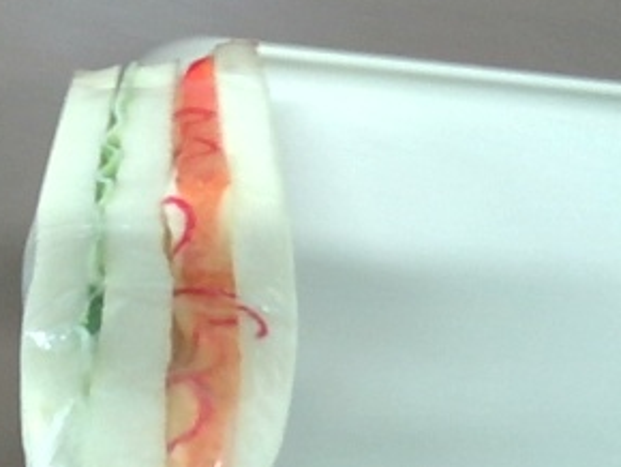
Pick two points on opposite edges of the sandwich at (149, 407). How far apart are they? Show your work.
True span ≈ 4.2 cm
Opposite edges: (22, 407), (290, 407)
Span in pixels = 290 − 22 = 268 px
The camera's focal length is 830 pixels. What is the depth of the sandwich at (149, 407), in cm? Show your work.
Distance = focal length × true span ÷ span in pixels = 830 × 4.2 ÷ 268 = 13.0 cm
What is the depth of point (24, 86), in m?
0.27
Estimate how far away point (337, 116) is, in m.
0.27
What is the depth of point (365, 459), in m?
0.29
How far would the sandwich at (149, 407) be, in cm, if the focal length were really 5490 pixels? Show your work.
Distance = focal length × true span ÷ span in pixels = 5490 × 4.2 ÷ 268 = 86.0 cm
